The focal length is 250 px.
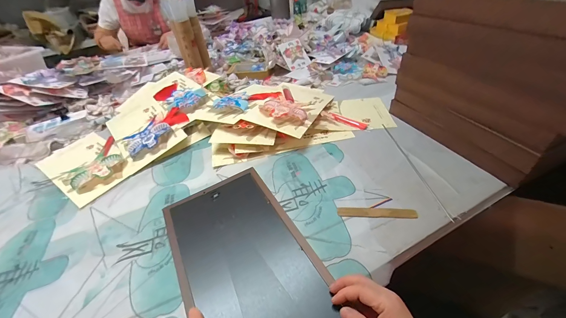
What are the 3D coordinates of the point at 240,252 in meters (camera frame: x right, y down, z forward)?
(-0.069, 0.151, 0.397)

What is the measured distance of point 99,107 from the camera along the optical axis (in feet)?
3.090

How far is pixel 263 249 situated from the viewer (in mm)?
400

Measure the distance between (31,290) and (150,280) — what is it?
22.0 cm

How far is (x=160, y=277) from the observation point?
0.433 meters

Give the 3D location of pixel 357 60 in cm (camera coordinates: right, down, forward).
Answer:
(31.3, -41.7, 103.9)

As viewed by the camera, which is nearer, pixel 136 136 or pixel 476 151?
pixel 476 151

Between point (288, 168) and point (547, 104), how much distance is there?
468mm

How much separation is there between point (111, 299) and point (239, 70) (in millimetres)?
932

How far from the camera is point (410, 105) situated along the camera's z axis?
0.654 metres

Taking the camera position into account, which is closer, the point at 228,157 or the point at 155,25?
the point at 228,157

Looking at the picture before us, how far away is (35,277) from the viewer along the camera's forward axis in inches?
18.11

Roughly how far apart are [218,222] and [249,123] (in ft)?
0.986

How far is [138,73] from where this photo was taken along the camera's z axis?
3.774ft

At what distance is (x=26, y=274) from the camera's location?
46.7cm

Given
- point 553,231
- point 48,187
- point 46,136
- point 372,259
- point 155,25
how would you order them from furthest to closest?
1. point 155,25
2. point 46,136
3. point 48,187
4. point 553,231
5. point 372,259

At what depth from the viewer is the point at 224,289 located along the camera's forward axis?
0.357m

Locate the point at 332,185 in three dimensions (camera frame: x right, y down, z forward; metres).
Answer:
(0.108, 0.059, 0.536)

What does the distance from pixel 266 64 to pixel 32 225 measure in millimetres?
879

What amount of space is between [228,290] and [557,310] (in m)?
1.103

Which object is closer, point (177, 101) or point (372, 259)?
point (372, 259)

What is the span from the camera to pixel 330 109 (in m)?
0.786

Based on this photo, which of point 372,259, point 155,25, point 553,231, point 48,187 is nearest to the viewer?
point 372,259
